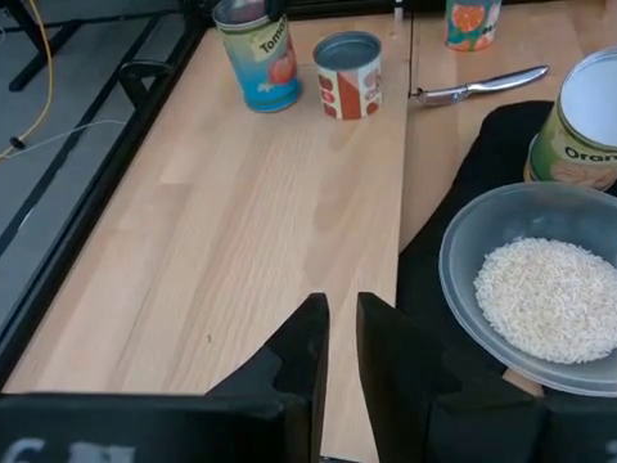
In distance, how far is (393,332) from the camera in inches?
3.19

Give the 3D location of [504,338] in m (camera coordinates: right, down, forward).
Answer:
(0.137, 0.075, 0.292)

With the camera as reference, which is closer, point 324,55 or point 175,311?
point 175,311

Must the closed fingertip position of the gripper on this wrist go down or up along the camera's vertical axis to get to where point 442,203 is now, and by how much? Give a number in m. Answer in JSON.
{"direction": "up", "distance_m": 0.046}

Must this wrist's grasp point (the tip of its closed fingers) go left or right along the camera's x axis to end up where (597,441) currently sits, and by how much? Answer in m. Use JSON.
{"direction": "right", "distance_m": 0.017}

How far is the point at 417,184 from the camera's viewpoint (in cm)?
41.6

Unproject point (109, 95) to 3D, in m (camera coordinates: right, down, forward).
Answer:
(-1.156, -0.788, 2.391)

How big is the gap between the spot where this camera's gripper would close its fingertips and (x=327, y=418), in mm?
179

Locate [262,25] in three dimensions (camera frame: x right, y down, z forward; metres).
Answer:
(-0.042, -0.189, 0.380)

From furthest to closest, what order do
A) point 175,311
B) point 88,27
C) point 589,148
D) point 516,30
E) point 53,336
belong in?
point 88,27
point 516,30
point 53,336
point 175,311
point 589,148

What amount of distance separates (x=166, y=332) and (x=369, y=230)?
17.8cm

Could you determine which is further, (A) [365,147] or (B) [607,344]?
(A) [365,147]

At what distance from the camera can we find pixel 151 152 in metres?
0.521

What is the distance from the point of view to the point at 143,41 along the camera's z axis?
8.623 ft

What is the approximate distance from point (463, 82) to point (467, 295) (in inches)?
12.36

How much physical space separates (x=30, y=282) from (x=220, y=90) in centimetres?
33.6

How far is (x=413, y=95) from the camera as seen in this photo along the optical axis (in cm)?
48.2

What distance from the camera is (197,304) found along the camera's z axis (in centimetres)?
32.6

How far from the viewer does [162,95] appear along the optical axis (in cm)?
57.8

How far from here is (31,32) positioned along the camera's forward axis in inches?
110.42

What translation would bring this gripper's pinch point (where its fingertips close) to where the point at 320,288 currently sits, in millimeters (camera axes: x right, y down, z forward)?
(1, 23, 205)

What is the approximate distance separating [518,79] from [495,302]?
299 millimetres

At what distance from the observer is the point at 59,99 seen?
246.3cm

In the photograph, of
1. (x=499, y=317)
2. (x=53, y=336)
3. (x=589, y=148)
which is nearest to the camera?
(x=589, y=148)

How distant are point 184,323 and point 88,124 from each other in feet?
7.453

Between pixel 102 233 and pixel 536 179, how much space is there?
43.0cm

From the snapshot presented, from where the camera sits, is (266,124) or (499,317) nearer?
(499,317)
